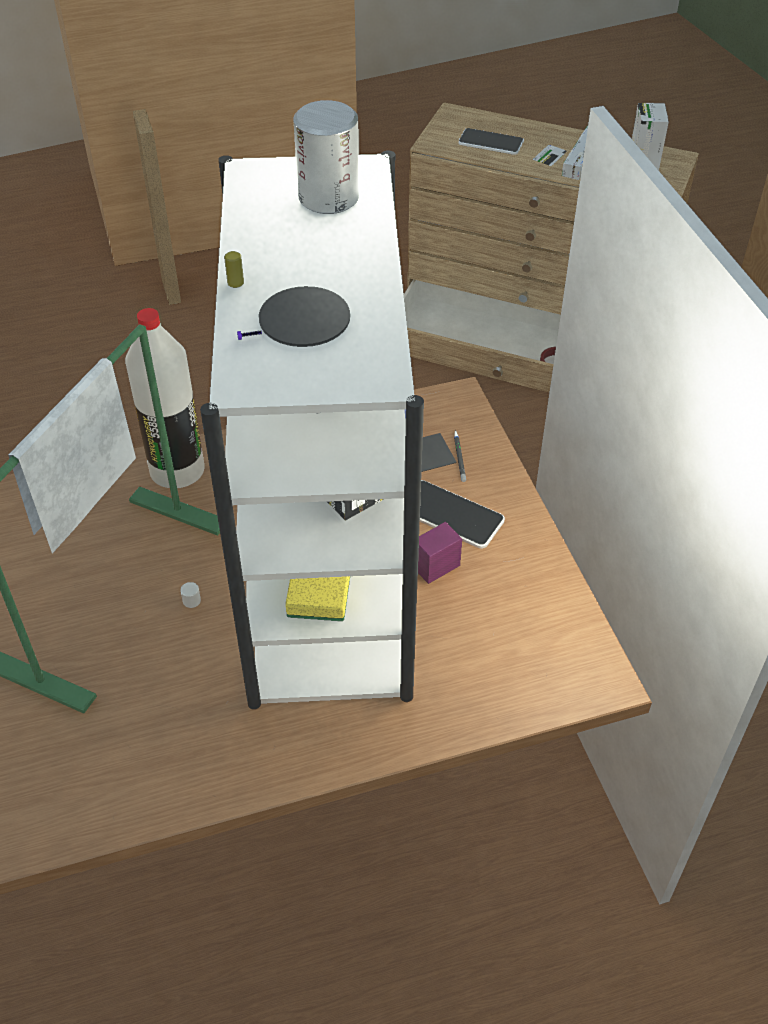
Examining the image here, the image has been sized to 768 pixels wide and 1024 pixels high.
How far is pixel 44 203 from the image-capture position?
12.057 ft

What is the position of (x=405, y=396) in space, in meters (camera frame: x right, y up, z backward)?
(0.022, 0.117, -1.167)

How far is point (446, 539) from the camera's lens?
1670mm

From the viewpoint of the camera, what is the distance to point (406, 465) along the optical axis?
122.4 centimetres

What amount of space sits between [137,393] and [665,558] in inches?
33.03

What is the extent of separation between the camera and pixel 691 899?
7.067 feet

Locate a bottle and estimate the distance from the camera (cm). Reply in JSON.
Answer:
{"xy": [170, 401], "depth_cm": 169.2}

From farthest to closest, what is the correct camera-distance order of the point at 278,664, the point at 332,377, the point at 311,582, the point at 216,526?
the point at 216,526 > the point at 278,664 > the point at 311,582 > the point at 332,377

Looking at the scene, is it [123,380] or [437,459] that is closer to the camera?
[437,459]

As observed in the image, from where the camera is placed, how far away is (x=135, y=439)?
2965 millimetres

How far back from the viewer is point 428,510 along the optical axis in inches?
70.21

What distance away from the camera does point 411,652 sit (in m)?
1.477

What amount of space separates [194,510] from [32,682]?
365 mm

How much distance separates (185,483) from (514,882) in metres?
0.995

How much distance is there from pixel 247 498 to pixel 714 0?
3881 mm

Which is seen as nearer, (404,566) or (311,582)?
(404,566)

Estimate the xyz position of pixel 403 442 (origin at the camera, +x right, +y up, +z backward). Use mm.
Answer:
(22, 79, -1312)

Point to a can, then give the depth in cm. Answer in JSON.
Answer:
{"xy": [327, 156], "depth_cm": 131.9}

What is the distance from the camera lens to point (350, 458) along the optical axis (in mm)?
1295
